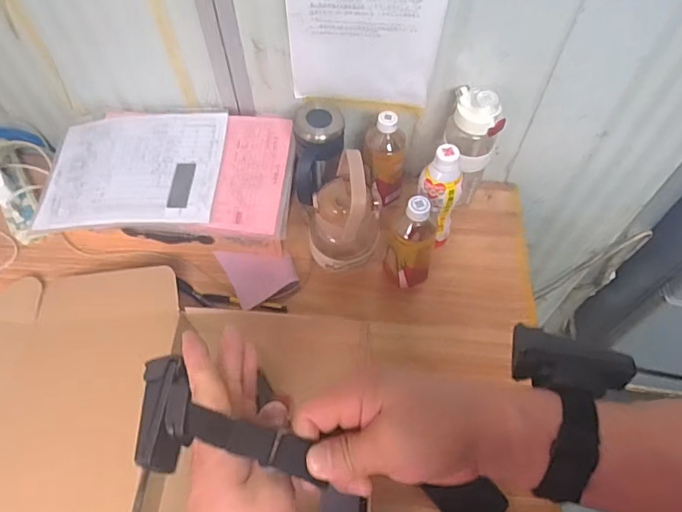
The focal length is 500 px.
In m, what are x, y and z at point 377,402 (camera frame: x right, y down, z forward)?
(0.023, 0.092, 0.315)

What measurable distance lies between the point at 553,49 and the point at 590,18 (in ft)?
0.190

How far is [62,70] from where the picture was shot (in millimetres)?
799

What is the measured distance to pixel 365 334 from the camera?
715mm

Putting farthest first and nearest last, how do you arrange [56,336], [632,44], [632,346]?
[632,346] > [56,336] > [632,44]

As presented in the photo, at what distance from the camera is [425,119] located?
81.9 cm

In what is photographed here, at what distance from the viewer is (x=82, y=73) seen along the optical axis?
803 millimetres

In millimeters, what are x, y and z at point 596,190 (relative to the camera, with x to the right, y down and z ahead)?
(476, -122, 935)

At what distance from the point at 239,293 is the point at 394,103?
1.286ft

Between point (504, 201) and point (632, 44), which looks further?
point (504, 201)

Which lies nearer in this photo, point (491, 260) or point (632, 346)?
point (491, 260)

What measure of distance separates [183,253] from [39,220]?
0.224 m

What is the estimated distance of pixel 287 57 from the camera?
0.734 meters

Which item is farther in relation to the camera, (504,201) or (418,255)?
(504,201)

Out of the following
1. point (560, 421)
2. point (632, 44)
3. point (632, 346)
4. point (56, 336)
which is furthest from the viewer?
point (632, 346)

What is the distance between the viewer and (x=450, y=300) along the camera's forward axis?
0.801m

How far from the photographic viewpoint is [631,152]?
82.7cm

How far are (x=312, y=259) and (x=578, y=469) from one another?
22.19 inches

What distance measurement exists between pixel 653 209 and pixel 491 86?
43.2cm

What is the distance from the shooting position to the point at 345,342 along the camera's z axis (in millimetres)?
718

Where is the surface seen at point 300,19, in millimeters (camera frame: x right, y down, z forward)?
(-54, -317, 675)

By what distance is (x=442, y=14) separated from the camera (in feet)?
2.174

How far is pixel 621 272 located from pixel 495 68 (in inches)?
29.29
